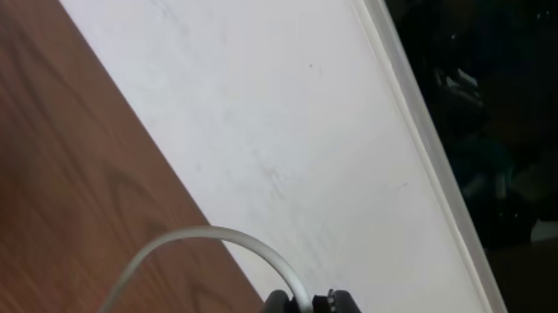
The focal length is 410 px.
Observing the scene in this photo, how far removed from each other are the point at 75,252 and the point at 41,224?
0.048 m

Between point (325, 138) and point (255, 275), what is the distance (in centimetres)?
29.8

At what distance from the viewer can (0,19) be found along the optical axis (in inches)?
19.43

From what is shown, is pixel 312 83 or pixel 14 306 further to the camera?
pixel 312 83

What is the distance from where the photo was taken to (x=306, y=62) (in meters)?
0.512

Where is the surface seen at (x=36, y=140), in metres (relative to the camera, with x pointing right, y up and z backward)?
(-0.270, 0.018, -0.481)

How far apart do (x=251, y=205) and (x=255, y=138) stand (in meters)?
0.118

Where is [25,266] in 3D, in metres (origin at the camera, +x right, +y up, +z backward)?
(-0.253, -0.111, -0.428)

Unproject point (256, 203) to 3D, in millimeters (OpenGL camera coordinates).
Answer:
(-33, -72, -637)

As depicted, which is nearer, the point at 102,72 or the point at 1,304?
the point at 1,304

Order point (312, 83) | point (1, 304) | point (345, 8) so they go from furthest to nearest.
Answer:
point (312, 83)
point (345, 8)
point (1, 304)

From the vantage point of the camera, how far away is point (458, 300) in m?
0.610

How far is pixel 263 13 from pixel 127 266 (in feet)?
1.157

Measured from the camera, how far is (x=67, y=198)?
0.490 m

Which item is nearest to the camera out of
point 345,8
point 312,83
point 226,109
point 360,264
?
point 345,8

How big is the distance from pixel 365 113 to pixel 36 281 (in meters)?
0.409

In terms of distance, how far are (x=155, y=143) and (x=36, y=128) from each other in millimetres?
177

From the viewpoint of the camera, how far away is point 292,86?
0.533m

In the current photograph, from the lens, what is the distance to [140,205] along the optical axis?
0.574m

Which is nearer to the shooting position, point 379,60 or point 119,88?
point 379,60

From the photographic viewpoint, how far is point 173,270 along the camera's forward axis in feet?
1.924

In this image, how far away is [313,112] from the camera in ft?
1.769

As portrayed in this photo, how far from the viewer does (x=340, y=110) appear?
0.527 m
